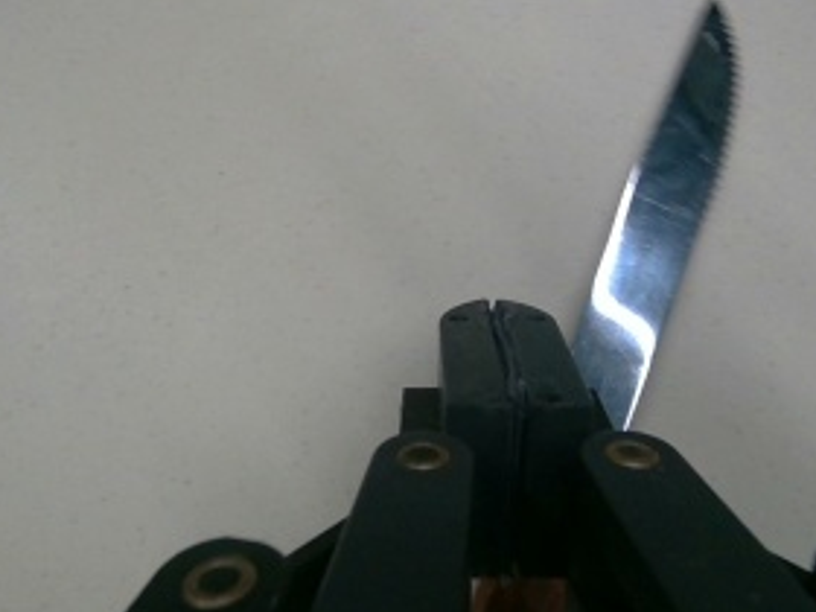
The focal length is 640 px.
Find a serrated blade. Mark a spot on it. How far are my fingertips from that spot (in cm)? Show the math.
Where the fingertips would meet: pixel (489, 353), depth: about 11.2 cm
Serrated blade: pixel (668, 187), depth: about 12.5 cm
Ahead = object depth - fingertip depth = 12.5 - 11.2 = 1.3 cm
Right of the fingertips: about 3.7 cm
Down from the fingertips: about -3.2 cm
Straight-line distance = sqrt(ahead^2 + right^2 + down^2) = sqrt(1.3^2 + 3.7^2 + (-3.2)^2) = 5.1 cm
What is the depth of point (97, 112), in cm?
13.7
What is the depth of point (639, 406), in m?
0.110
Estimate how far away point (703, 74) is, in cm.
13.3
